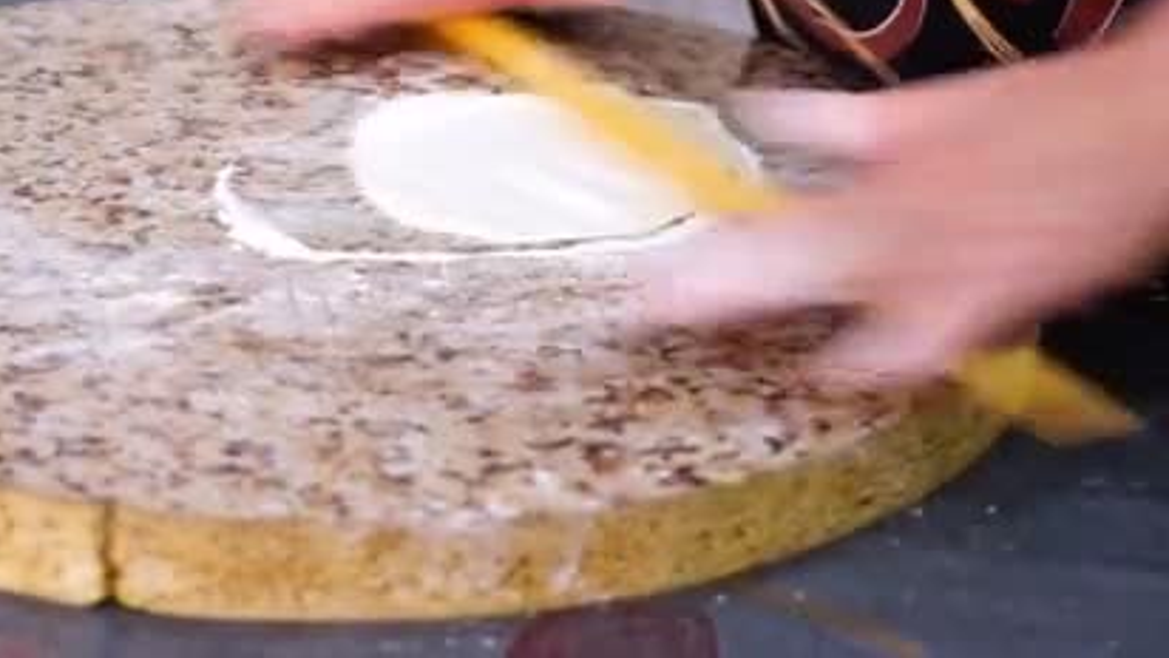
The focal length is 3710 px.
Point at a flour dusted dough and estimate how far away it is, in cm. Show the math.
Position in the image: (517, 168)
Opposite edges: (350, 160), (747, 165)
Apparent size = √((747 - 350)² + (165 - 160)²) = 397 px
True size ≈ 18.1 cm
Distance = focal length · true size / apparent size = 3710 · 18.1 / 397 = 169.1 cm
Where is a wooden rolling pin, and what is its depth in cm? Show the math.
Position in the image: (727, 191)
Opposite edges: (438, 21), (1119, 435)
Apparent size = √((1119 - 438)² + (435 - 21)²) = 797 px
True size ≈ 34.9 cm
Distance = focal length · true size / apparent size = 3710 · 34.9 / 797 = 162.5 cm
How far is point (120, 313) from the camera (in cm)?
153.6
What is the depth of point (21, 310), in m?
1.537
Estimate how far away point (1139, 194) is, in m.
1.445
